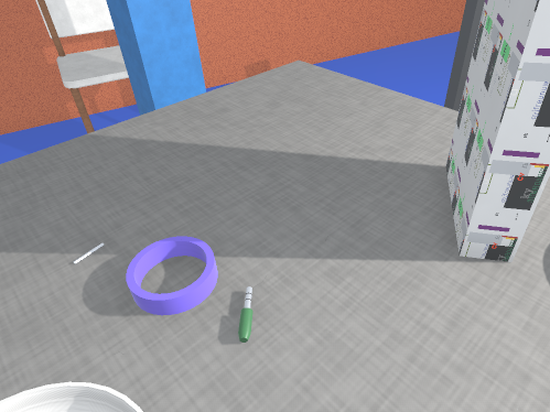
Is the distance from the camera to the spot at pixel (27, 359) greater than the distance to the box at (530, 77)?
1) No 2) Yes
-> 2
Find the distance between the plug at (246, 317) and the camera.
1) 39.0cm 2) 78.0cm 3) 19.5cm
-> 1
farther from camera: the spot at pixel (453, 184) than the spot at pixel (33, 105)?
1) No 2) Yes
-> 1
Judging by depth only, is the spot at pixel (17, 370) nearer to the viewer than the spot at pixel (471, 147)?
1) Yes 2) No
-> 1
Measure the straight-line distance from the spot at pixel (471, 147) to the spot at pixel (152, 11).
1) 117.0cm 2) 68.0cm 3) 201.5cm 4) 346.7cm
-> 1
